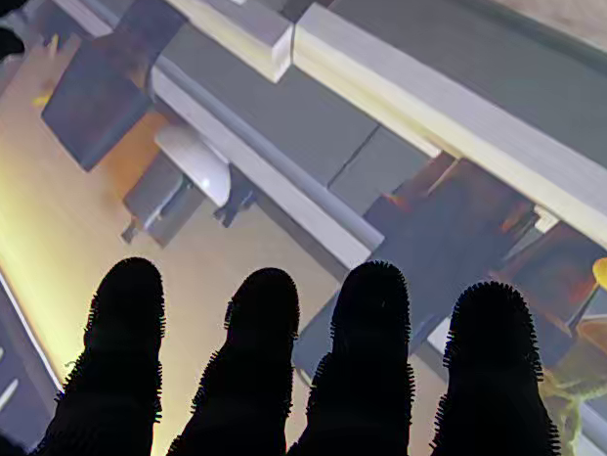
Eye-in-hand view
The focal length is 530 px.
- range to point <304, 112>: 23.4 inches
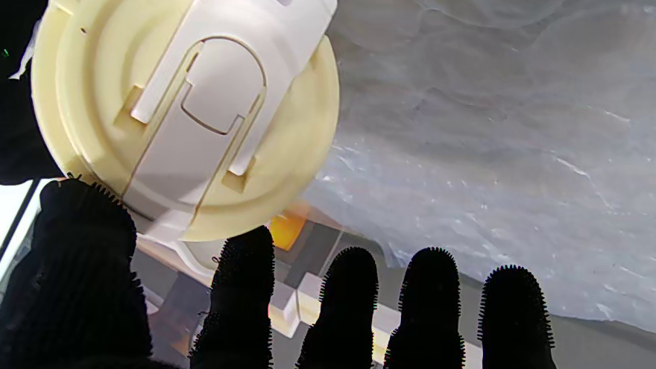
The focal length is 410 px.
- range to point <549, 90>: 5.3 inches
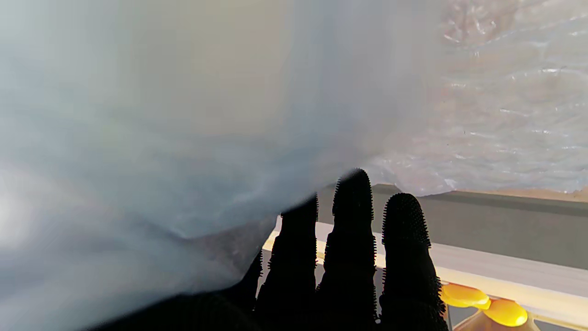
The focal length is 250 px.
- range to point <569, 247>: 11.9 inches
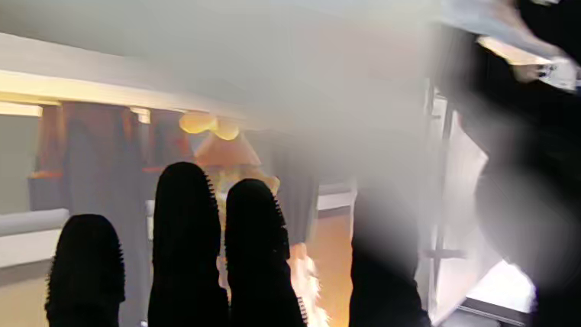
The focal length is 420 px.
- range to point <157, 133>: 18.6 inches
